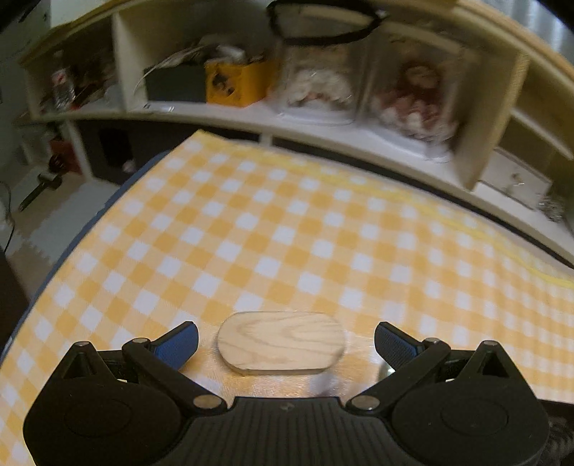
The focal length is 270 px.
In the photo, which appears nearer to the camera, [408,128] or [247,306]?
[247,306]

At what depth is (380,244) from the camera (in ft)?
0.85

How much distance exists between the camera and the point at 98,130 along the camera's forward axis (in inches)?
21.93

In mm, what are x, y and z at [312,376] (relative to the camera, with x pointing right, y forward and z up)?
(20, 192, -87)

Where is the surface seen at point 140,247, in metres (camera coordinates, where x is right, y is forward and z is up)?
(-0.139, 0.231, 0.014)

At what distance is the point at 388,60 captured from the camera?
347 mm

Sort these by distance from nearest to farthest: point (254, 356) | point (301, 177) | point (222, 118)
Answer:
1. point (254, 356)
2. point (301, 177)
3. point (222, 118)

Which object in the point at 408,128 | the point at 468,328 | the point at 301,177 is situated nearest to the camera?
the point at 468,328

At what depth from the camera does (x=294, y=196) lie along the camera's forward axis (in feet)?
0.94

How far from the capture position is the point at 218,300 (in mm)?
217

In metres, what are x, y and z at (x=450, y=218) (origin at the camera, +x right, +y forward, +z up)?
(0.202, 0.284, 0.053)

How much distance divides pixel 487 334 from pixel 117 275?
368 mm

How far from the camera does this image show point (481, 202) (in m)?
0.34

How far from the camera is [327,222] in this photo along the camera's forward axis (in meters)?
0.27

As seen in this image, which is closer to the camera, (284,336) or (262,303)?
(284,336)

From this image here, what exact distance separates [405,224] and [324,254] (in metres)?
0.10

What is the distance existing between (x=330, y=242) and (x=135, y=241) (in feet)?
0.63

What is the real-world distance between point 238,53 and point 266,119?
0.477 ft

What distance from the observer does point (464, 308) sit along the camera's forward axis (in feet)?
0.75

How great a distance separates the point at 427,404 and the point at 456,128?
19.71 inches

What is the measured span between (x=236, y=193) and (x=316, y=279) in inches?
5.11

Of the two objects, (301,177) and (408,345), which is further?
(301,177)

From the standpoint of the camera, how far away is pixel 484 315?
0.22 m
